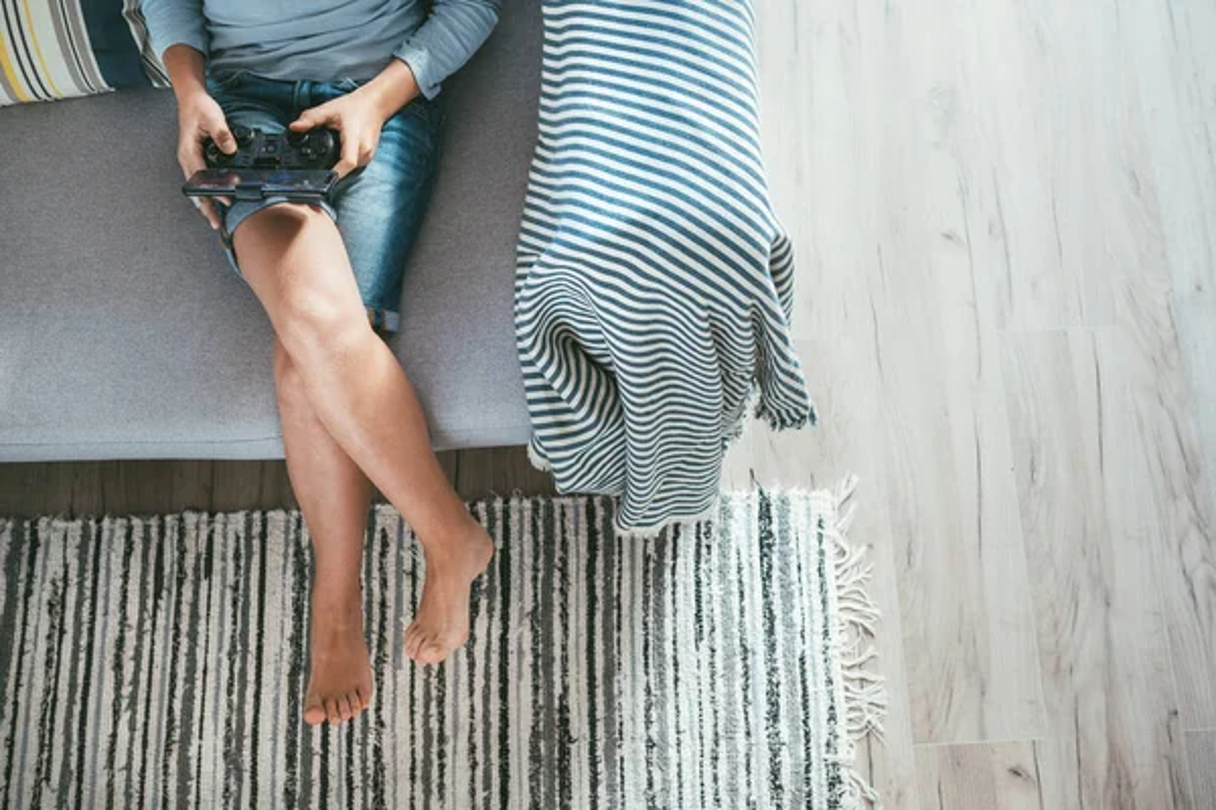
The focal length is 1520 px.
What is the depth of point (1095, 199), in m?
1.97
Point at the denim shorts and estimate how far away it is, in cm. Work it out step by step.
Pixel: (361, 193)
Edges: (242, 71), (408, 258)
Apparent size = sqrt((408 - 242)^2 + (258 - 71)^2) = 250 px
True size: about 26.6 cm
Depth = focal length * true size / apparent size = 1520 * 26.6 / 250 = 161.7 cm
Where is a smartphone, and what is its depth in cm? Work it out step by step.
Pixel: (262, 183)
Edges: (183, 187), (337, 181)
Apparent size = sqrt((337 - 183)^2 + (187 - 181)^2) = 154 px
True size: about 15.2 cm
Depth = focal length * true size / apparent size = 1520 * 15.2 / 154 = 150.0 cm
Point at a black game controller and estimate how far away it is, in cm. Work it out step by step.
Pixel: (276, 150)
Edges: (203, 152), (339, 148)
Apparent size = sqrt((339 - 203)^2 + (152 - 148)^2) = 136 px
True size: about 13.7 cm
Depth = focal length * true size / apparent size = 1520 * 13.7 / 136 = 153.1 cm
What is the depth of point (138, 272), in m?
1.64
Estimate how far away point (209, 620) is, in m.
1.85
